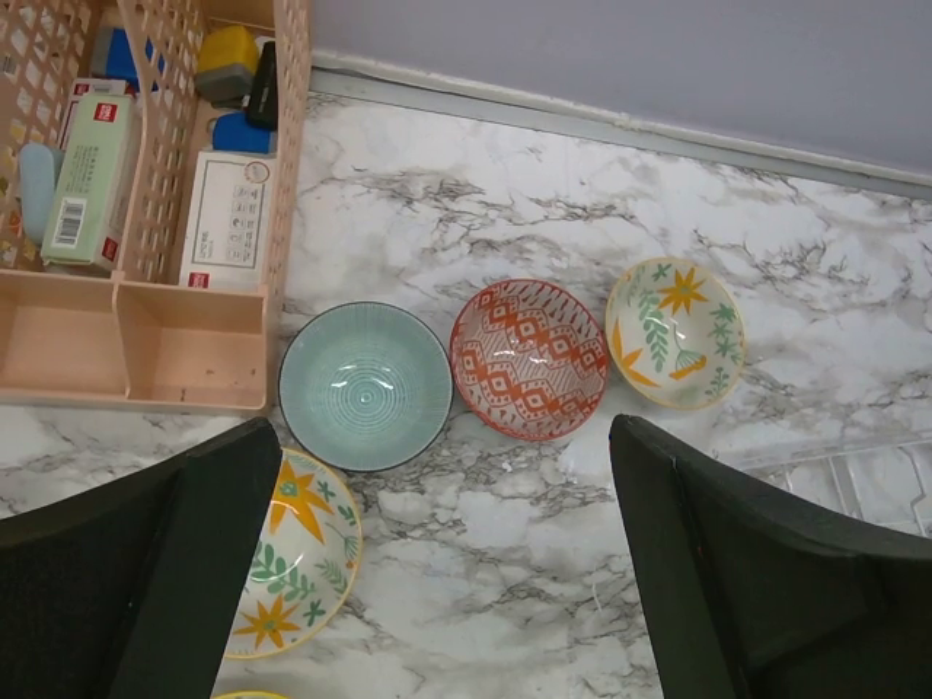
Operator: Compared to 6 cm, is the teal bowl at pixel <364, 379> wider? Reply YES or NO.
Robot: YES
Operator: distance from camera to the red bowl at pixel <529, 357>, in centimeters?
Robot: 45 cm
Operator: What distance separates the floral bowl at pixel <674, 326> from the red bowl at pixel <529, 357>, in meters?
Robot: 0.14 m
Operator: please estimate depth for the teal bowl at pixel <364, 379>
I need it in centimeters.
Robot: 40 cm
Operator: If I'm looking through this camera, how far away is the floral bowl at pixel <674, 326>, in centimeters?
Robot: 49 cm
